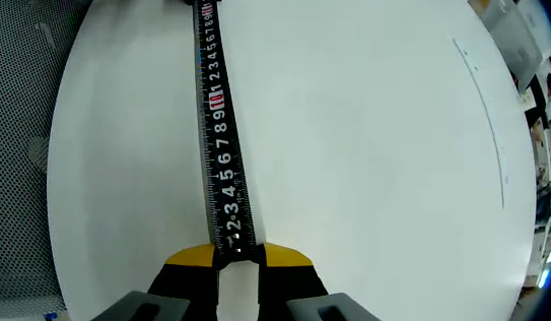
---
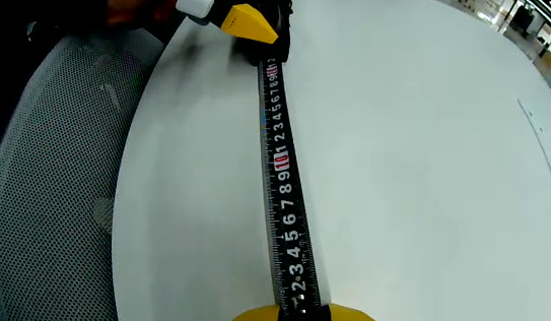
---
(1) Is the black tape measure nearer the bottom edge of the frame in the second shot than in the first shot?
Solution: yes
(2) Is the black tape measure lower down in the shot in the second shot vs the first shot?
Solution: yes
